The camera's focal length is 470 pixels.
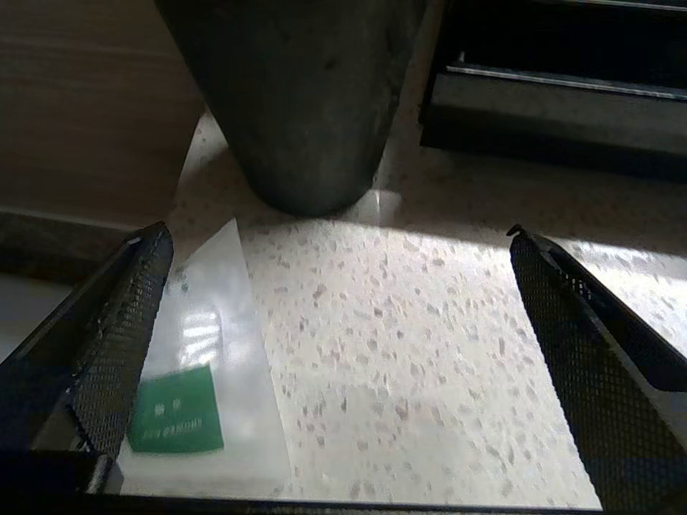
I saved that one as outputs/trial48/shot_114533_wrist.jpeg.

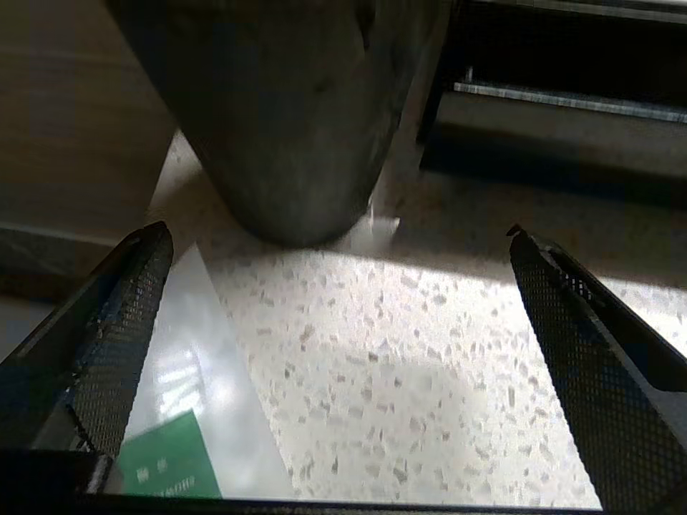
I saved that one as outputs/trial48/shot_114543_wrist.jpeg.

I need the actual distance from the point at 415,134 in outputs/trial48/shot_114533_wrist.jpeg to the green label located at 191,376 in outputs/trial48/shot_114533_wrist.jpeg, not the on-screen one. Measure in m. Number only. 0.141
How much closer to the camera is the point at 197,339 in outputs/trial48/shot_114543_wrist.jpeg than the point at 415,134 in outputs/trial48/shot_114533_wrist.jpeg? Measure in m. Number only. 0.084
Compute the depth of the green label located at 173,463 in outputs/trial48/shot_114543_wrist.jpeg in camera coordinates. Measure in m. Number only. 0.116
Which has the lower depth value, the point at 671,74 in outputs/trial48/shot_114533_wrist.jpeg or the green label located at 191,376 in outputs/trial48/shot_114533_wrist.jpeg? green label located at 191,376 in outputs/trial48/shot_114533_wrist.jpeg
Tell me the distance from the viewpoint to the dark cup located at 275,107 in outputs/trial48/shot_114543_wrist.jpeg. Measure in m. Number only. 0.090
